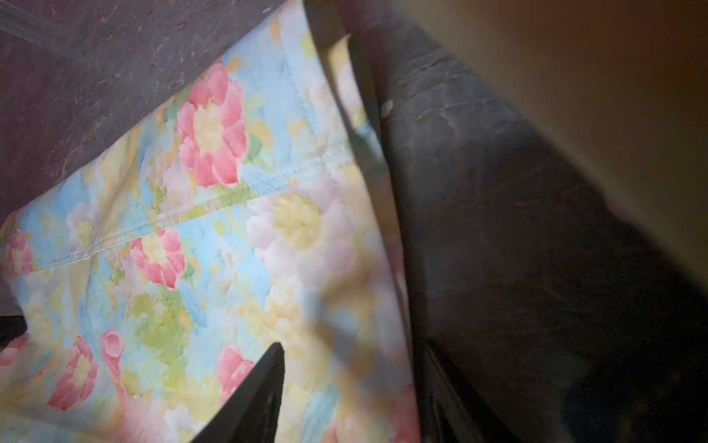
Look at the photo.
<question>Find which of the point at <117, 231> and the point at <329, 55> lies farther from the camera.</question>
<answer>the point at <117, 231></answer>
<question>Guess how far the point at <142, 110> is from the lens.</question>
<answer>19.7 centimeters</answer>
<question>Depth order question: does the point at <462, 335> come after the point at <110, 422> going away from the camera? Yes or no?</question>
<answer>no</answer>
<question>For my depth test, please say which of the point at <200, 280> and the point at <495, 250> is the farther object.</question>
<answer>the point at <200, 280></answer>
